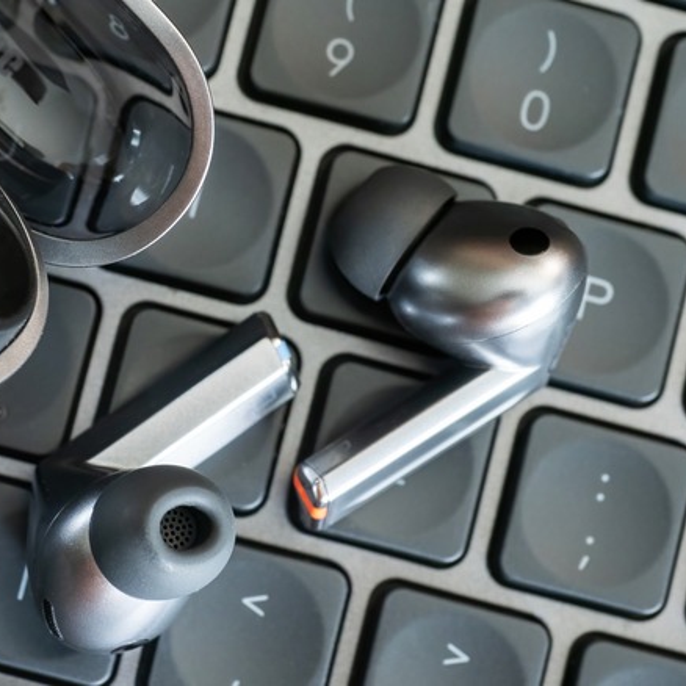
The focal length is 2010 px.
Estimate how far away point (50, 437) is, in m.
0.181
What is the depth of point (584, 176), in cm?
18.5
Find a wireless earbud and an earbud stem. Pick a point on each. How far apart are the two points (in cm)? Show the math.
Wireless earbud: at (453, 310), depth ≈ 17.6 cm
Earbud stem: at (406, 439), depth ≈ 18.0 cm
Offset across the image ≈ 1.2 cm
Depth offset = 18.0 - 17.6 = 0.4 cm
Total distance = √(offset across the image² + depth offset²) = √(1.2² + 0.4²) = 1.3 cm
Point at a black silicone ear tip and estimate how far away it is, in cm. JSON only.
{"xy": [162, 533], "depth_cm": 16.6}
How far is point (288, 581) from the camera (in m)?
0.181
